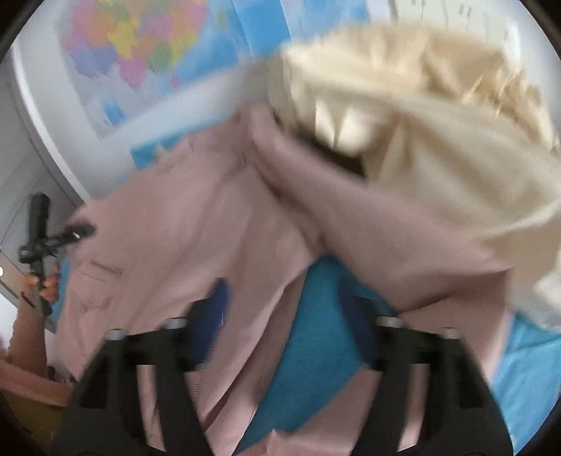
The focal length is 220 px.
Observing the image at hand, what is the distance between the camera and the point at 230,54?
0.27 meters

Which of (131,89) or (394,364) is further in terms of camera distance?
(131,89)

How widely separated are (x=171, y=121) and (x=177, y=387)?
0.51m

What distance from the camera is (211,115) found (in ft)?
1.22

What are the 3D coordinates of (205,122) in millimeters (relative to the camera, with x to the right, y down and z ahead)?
(-151, -217, 390)

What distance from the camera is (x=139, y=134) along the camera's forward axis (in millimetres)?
468

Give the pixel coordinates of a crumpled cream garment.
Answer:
(438, 140)

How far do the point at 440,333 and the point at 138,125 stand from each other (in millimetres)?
656

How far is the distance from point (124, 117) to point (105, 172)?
0.42 metres

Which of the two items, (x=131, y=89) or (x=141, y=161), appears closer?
(x=131, y=89)

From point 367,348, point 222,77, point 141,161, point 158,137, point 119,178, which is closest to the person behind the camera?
point 367,348

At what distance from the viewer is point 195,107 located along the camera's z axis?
0.36m

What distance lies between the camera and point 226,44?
25.2cm

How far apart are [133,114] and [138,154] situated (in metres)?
0.14

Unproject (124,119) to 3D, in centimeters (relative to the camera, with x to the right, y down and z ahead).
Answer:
(-42.7, -30.2, 43.3)

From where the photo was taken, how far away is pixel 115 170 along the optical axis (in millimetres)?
649

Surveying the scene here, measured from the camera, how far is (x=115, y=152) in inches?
22.22

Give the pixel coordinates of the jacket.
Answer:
(182,228)

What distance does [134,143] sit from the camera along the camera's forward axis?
0.50m
